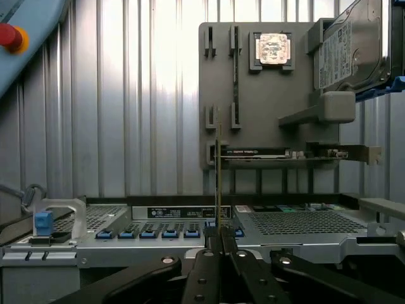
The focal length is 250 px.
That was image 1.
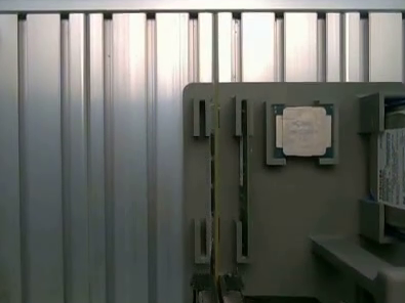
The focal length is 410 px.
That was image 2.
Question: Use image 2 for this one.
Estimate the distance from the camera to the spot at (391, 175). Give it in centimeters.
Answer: Along the camera's viewing axis, the spot at (391, 175) is 32.5 centimetres out.

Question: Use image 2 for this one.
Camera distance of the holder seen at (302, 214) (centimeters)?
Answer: The scene depth at the holder seen at (302, 214) is 36.9 centimetres.

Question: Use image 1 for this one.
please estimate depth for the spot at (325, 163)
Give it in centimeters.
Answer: The scene depth at the spot at (325, 163) is 37.6 centimetres.

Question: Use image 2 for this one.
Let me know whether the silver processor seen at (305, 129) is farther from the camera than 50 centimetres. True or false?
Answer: False.

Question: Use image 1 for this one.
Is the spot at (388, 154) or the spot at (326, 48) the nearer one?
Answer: Comparing how far the spot at (388, 154) and the spot at (326, 48) are from the camera, the nearer is the spot at (326, 48).

